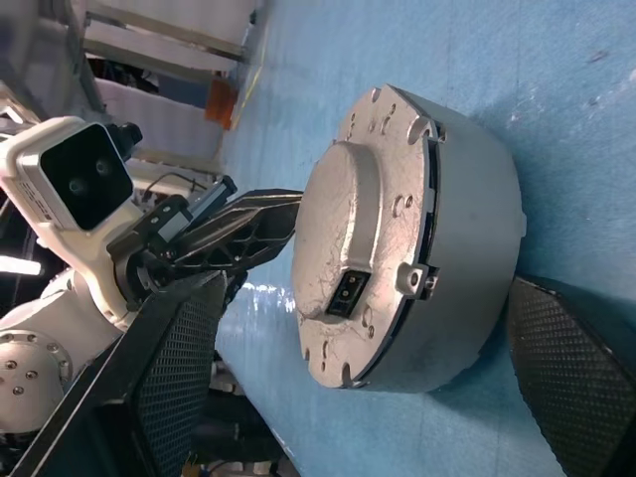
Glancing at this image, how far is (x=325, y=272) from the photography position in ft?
0.34

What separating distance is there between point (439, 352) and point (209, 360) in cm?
5.5

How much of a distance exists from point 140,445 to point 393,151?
81mm

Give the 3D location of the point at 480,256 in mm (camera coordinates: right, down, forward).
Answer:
(38, 4, 88)

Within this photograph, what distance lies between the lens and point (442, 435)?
12.3 centimetres

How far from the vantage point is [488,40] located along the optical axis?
136 millimetres

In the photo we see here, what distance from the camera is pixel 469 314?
0.303 ft

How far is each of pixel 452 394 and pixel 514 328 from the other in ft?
0.14

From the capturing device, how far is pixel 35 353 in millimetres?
208

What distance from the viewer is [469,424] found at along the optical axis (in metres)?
0.11

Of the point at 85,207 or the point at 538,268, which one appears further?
the point at 85,207

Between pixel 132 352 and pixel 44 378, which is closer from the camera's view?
pixel 132 352

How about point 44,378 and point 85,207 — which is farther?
point 44,378

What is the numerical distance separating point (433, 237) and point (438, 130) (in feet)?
0.08

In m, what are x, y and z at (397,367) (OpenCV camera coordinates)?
(0.021, 0.031, 0.096)

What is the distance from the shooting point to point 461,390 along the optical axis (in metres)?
0.12

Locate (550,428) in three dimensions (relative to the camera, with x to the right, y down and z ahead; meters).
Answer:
(0.047, 0.038, 0.077)

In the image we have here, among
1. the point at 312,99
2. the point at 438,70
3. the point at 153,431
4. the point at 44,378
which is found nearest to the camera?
the point at 153,431

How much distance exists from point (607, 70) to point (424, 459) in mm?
124

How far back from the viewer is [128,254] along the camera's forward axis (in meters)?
0.17

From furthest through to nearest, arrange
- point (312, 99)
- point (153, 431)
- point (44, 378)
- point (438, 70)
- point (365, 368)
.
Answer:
1. point (312, 99)
2. point (44, 378)
3. point (438, 70)
4. point (365, 368)
5. point (153, 431)

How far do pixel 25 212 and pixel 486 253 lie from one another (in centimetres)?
19.0

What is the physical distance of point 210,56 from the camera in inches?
37.62
